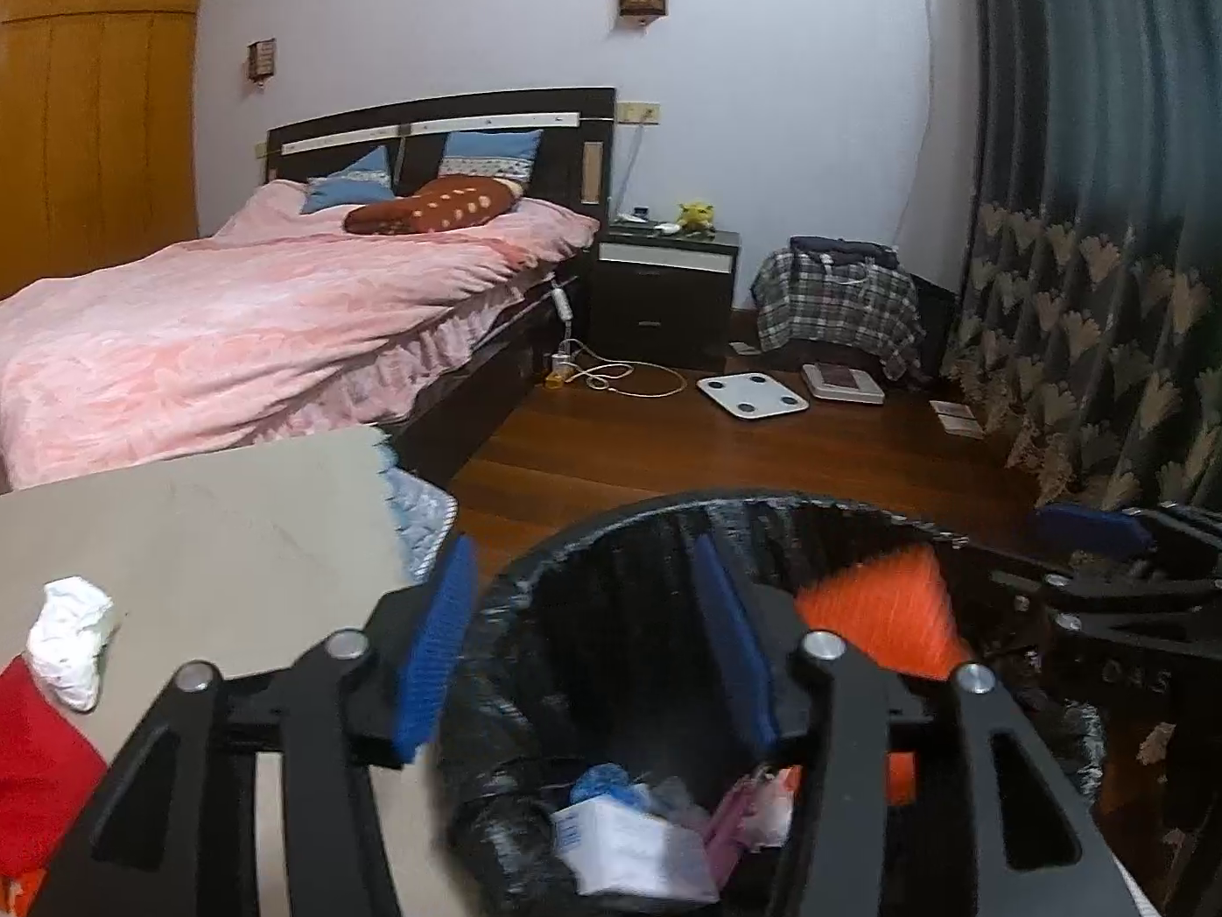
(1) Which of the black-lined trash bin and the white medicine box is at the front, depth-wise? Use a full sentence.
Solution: Between the black-lined trash bin and the white medicine box, the one more in the foreground is the white medicine box.
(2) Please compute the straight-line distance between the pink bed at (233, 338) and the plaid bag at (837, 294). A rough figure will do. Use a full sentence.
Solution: As the crow flies, the pink bed to the plaid bag is 182 cm.
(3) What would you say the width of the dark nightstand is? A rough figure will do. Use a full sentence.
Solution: The physical width of the dark nightstand comes out to 51 cm.
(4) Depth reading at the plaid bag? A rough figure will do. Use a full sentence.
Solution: The estimated depth of the plaid bag from the camera is 176 cm.
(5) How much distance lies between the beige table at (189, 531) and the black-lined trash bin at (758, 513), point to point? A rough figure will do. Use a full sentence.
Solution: A straight line from the beige table to the black-lined trash bin would be 41 cm long.
